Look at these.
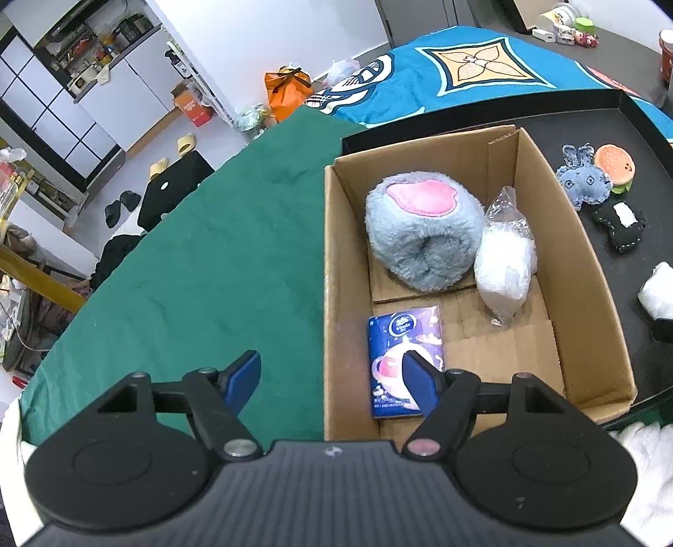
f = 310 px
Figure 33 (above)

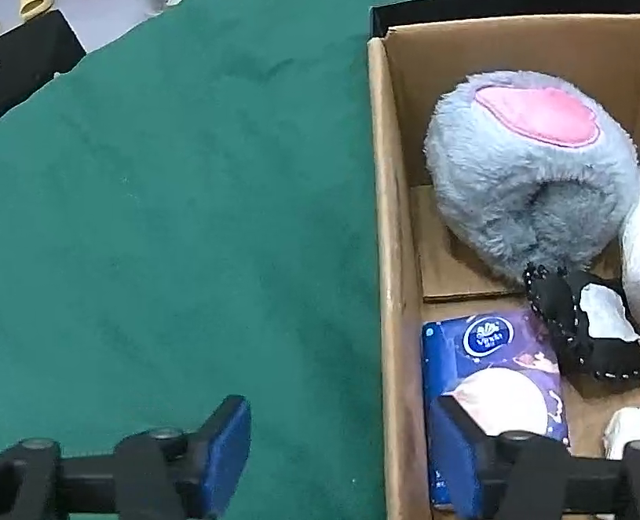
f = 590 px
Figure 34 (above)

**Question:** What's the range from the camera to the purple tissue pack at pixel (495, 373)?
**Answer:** About 202 mm.

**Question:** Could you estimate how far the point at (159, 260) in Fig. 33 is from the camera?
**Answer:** About 430 mm.

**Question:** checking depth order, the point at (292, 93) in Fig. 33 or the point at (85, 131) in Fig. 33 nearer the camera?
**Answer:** The point at (292, 93) in Fig. 33.

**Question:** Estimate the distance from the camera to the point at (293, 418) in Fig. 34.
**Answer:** About 259 mm.

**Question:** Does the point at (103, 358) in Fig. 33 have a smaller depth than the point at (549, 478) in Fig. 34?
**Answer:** No.

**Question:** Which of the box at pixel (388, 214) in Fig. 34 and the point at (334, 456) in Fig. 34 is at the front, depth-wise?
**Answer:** The box at pixel (388, 214) in Fig. 34.

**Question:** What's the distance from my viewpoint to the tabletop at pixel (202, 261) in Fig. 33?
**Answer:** About 389 mm.

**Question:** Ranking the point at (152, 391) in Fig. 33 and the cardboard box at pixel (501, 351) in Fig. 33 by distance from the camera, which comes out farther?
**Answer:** The cardboard box at pixel (501, 351) in Fig. 33.

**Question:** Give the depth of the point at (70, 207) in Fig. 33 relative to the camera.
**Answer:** About 2151 mm.

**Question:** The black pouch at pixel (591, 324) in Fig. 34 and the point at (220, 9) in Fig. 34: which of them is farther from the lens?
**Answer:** The point at (220, 9) in Fig. 34.

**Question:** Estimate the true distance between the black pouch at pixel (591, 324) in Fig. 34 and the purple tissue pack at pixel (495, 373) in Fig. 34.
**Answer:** About 40 mm.

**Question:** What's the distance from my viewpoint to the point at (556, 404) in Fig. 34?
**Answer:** About 192 mm.

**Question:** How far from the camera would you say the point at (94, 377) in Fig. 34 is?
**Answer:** About 296 mm.

